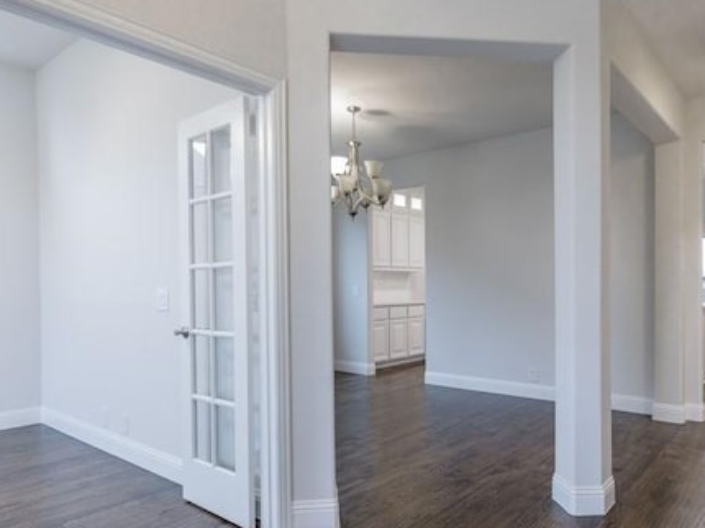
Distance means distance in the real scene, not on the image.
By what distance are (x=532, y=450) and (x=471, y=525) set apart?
4.51ft

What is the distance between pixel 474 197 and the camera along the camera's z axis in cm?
603

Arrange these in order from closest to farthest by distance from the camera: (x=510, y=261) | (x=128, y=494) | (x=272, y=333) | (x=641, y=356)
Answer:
(x=272, y=333)
(x=128, y=494)
(x=641, y=356)
(x=510, y=261)

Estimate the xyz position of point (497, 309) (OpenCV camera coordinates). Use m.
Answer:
(1.57, 0.49, 5.80)

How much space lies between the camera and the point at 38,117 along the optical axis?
194 inches

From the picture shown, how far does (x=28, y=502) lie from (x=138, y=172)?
6.80 feet

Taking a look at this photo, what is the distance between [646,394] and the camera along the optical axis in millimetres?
4734

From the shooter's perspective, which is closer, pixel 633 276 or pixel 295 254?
pixel 295 254

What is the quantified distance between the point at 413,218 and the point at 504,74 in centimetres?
449

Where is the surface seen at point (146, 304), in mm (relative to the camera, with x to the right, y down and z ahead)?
(-1331, 269, 3644)

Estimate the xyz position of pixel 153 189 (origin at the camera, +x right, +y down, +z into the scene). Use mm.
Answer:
(-1253, -465, 3584)

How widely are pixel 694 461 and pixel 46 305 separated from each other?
515 centimetres

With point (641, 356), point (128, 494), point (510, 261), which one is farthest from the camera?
point (510, 261)

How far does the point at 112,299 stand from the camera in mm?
3989

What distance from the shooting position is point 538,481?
3.20 m

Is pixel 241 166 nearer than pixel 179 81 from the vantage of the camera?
Yes

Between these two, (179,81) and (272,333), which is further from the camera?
(179,81)

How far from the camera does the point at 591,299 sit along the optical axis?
2749mm

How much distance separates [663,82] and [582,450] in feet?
9.41

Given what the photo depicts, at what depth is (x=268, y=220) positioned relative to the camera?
261 centimetres

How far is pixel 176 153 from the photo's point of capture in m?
3.38

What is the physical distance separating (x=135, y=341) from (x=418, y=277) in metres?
5.65

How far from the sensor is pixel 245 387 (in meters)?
2.69
